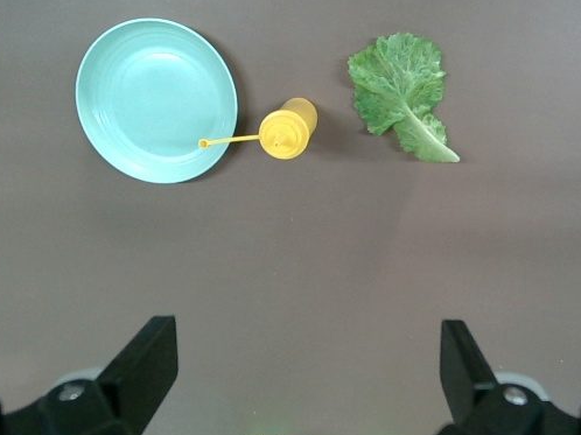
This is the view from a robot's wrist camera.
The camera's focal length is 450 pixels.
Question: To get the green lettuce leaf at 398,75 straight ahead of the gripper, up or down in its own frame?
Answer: up

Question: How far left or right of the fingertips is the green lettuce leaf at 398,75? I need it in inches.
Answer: right 3.2

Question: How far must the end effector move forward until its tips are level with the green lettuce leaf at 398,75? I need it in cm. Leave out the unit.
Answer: 38.7

